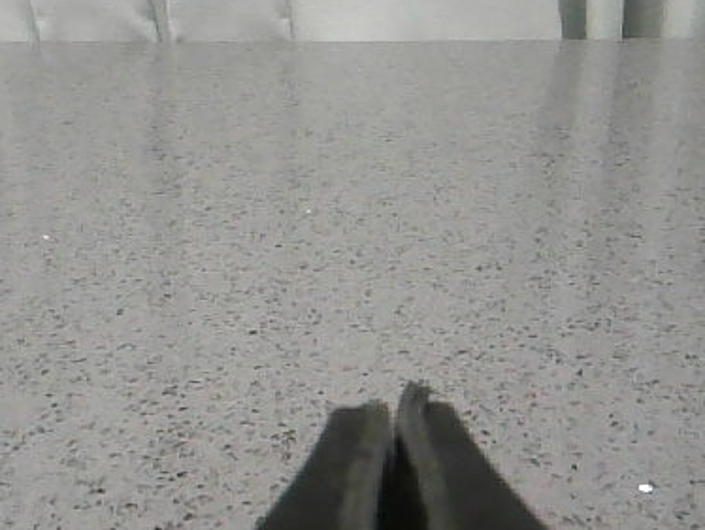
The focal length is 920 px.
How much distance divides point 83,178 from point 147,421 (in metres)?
0.20

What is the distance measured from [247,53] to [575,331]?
40.5 cm

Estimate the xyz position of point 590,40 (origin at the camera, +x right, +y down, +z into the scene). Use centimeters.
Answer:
(17.0, -16.0, 65.1)

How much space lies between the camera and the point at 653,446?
0.791ft

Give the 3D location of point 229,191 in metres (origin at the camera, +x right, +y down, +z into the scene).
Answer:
(-0.055, -0.033, 0.412)

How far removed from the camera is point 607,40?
2.132 feet

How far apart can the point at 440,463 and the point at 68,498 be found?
15.8 cm

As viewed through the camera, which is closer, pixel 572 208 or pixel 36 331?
pixel 36 331

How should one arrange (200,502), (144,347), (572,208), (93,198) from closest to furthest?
(200,502)
(144,347)
(572,208)
(93,198)

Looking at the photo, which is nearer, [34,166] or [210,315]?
[210,315]

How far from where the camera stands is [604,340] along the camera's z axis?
0.29m

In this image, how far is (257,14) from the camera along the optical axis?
661 millimetres

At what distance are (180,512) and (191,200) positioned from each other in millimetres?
200

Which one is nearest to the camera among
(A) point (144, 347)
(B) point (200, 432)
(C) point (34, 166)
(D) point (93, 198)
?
(B) point (200, 432)

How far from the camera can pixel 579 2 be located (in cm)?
66.5

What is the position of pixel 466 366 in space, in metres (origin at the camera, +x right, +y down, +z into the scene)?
(0.034, 0.031, 0.278)

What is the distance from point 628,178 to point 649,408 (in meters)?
0.18

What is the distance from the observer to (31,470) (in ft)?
0.79

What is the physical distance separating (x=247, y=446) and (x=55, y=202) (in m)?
0.20

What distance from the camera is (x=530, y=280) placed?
1.076ft

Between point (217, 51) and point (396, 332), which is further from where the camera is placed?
point (217, 51)

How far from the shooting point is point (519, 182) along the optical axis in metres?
0.41

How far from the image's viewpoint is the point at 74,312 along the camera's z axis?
317 millimetres
